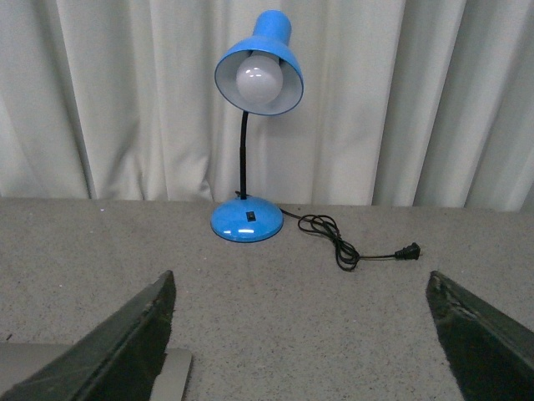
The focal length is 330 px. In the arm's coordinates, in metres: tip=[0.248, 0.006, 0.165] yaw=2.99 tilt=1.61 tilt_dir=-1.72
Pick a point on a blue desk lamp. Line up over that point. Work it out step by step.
Blue desk lamp: at (259, 75)
Where the gripper would land: below the picture
Offset right in the picture ≈ -0.021 m
Offset up in the picture ≈ 0.343 m
Picture right, in the arm's axes = (cos(yaw), sin(yaw)) = (cos(2.99), sin(2.99)) = (-0.989, 0.151)
Picture up, in the arm's axes = (-sin(yaw), cos(yaw)) = (-0.151, -0.989)
Move = offset right * picture right + offset up * picture up = -0.021 * (-0.989, 0.151) + 0.343 * (-0.151, -0.989) = (-0.031, -0.342) m
Target = tip + move = (0.248, 0.006) + (-0.031, -0.342) = (0.217, -0.336) m
Length of the move = sqrt((-0.031)^2 + (-0.342)^2) = 0.343 m
Lined up before moving (within 0.02 m)? 0.343 >= 0.02, so no
